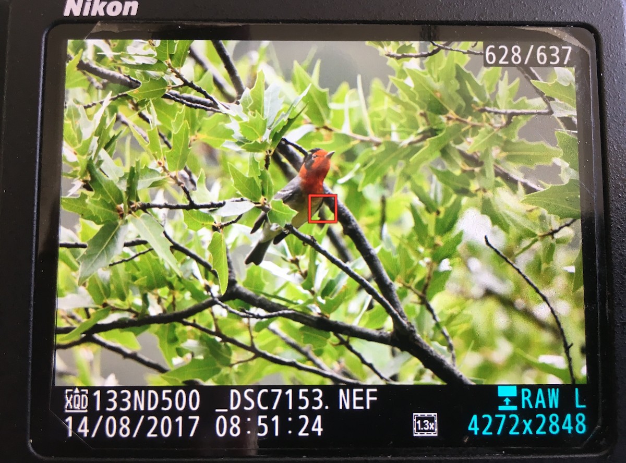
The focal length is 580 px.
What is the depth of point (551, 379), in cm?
7.2
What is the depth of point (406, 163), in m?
0.073
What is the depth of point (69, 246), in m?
0.073
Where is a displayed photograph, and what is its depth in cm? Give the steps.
Pixel: (315, 215)
Edges: (63, 207), (578, 222)
Span in the image = sqrt((578 - 63)**2 + (222 - 207)**2) = 515 px
Actual span ~ 6.4 cm
Depth = focal length * actual span / span in the image = 580 * 6.4 / 515 = 7.2 cm
